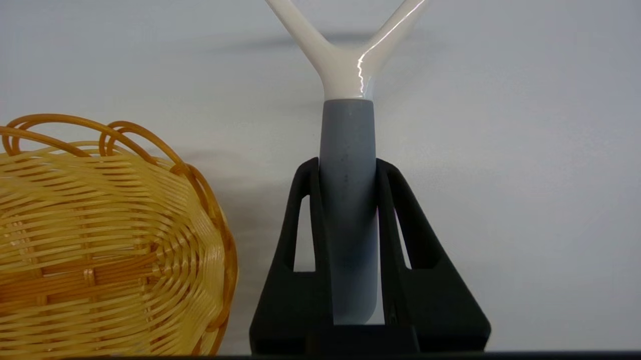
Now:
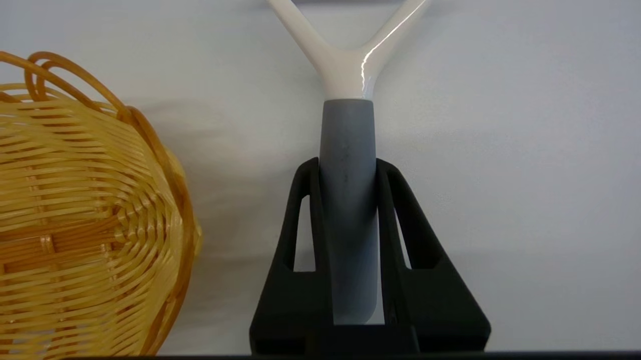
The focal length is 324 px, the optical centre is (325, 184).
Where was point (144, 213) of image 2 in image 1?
[180, 250]
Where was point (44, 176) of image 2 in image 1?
[92, 216]
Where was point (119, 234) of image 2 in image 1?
[156, 269]
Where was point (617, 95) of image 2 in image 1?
[586, 152]
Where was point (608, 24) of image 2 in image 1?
[575, 94]
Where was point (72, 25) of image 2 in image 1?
[122, 84]
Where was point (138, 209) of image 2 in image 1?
[175, 246]
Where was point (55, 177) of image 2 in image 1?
[101, 217]
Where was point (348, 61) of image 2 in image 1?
moved
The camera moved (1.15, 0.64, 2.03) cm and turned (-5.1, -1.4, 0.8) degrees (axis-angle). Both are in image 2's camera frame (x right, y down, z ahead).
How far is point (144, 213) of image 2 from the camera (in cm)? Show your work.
In image 1: (180, 250)
Lens distortion: small
With the camera's turn undone = (180, 250) rotated by (5.1, 1.4, -0.8) degrees = (192, 222)
Parallax in x = 192 - 144 = 48 px
Pixels from centre = 192 - 325 = -133 px
Depth = (focal length · move right - pixels from centre · move ahead) / parallax = (324 · 1.15 - (-133) · 2.03) / 48 = (372.6 - (-269.99)) / 48 = 642.59 / 48 = 13.4 cm
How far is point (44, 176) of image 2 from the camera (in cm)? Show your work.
In image 1: (92, 216)
Lens distortion: small
With the camera's turn undone = (92, 216) rotated by (5.1, 1.4, -0.8) degrees = (105, 190)
Parallax in x = 105 - 44 = 61 px
Pixels from centre = 105 - 325 = -220 px
Depth = (focal length · move right - pixels from centre · move ahead) / parallax = (324 · 1.15 - (-220) · 2.03) / 61 = (372.6 - (-446.6)) / 61 = 819.2 / 61 = 13.4 cm
